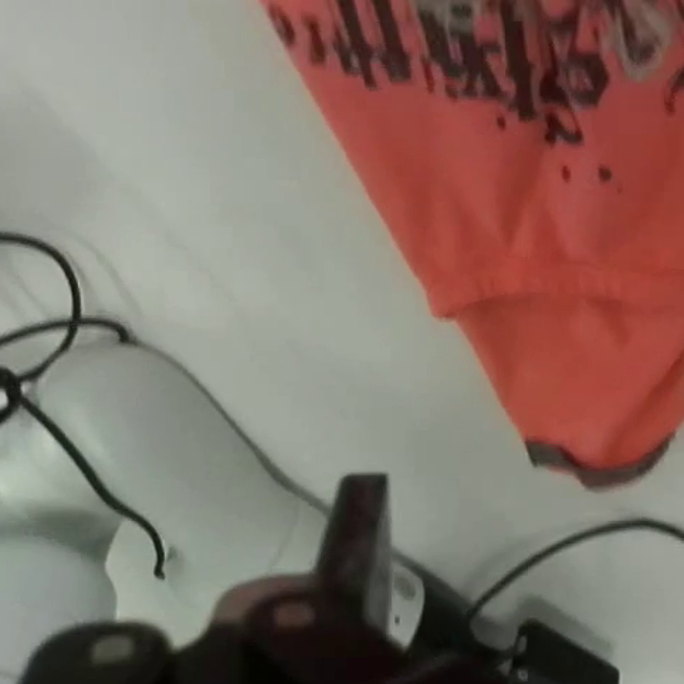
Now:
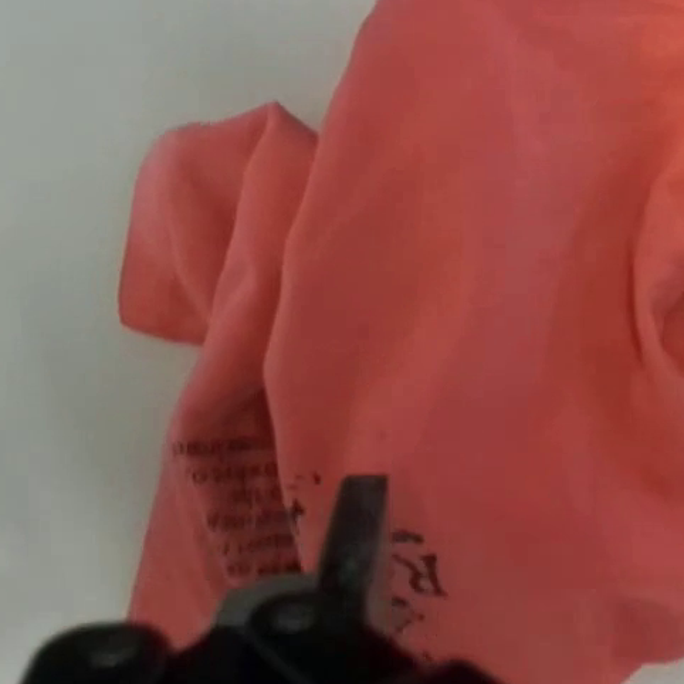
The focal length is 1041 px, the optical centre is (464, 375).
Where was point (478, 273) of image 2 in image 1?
out of view
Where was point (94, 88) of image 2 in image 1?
out of view
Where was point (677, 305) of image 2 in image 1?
out of view
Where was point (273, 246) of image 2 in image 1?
out of view
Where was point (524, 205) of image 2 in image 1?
out of view
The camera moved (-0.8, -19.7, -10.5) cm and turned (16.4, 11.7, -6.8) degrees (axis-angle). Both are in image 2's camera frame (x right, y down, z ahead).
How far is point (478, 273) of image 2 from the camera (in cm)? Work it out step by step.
Match in image 1: out of view, so can't triangulate
Estimated depth ~ 30.1 cm
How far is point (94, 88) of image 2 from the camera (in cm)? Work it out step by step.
Match in image 1: out of view, so can't triangulate
Estimated depth ~ 33.6 cm
